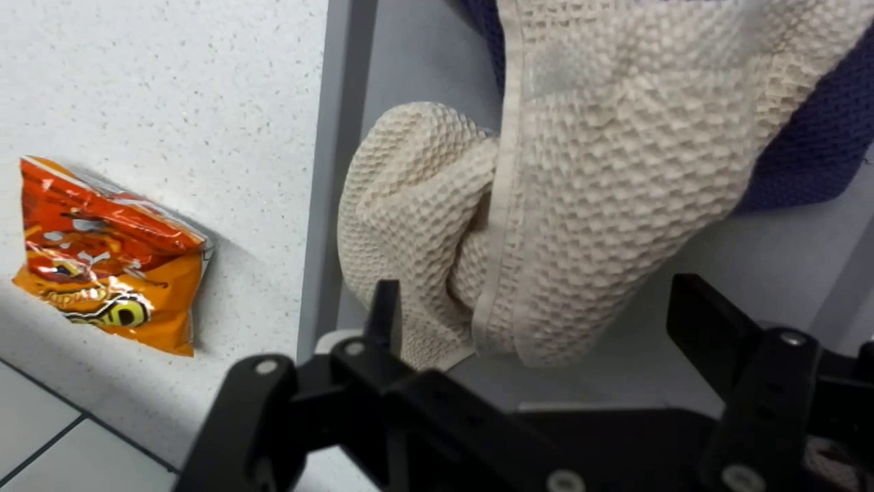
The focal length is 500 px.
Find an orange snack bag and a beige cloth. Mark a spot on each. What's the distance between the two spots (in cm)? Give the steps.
Orange snack bag: pixel (119, 255), depth ≈ 30.0 cm
Beige cloth: pixel (523, 224), depth ≈ 16.6 cm
Difference in the image plane ≈ 22.2 cm
Depth difference = 30.0 − 16.6 = 13.4 cm
Straight-line distance = √(difference in the image plane² + depth difference²) = √(22.2² + 13.4²) = 25.9 cm
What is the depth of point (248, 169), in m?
0.306
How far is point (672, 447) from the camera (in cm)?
8.2
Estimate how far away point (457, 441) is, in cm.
7.8
